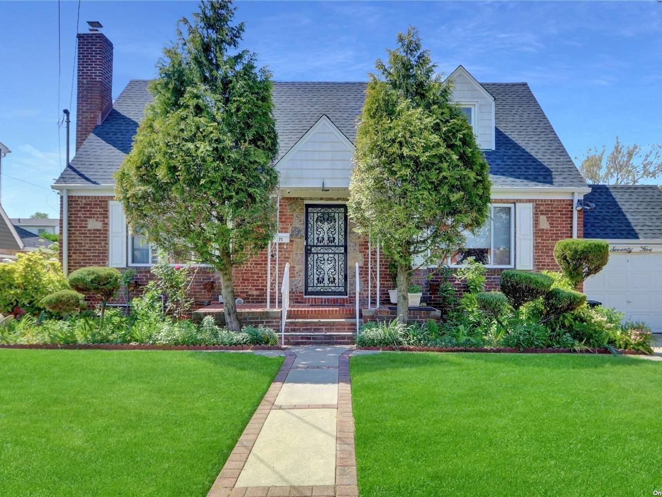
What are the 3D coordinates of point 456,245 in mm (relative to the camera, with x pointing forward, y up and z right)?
(8959, 61, 2310)

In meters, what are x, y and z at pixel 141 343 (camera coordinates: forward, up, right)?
(8.20, -1.62, -3.24)

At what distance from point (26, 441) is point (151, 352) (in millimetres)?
3505

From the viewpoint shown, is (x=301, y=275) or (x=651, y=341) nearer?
(x=651, y=341)

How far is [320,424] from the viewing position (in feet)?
15.6

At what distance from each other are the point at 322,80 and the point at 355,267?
261 inches

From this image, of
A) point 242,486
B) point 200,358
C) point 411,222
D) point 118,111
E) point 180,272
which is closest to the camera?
point 242,486

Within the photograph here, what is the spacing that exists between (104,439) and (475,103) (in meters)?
11.8

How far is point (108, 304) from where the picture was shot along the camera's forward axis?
11.3m

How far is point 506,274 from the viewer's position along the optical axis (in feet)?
29.3

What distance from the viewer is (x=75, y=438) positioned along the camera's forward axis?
4.06 m

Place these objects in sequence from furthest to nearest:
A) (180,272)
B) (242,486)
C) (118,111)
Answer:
(118,111) > (180,272) > (242,486)

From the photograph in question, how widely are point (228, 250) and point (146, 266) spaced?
3701 millimetres

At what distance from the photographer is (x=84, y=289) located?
9.02m

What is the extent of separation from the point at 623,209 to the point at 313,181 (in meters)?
9.05

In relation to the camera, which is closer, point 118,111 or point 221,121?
point 221,121

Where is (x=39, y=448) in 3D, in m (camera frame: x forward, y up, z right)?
(3.87, -1.62, -2.36)

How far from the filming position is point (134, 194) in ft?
27.9

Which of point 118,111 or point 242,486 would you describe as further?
point 118,111

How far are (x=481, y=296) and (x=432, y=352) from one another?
1.63 meters

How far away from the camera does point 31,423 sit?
4.39 metres

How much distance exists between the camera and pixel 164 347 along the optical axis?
26.4 feet

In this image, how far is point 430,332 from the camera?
29.1ft
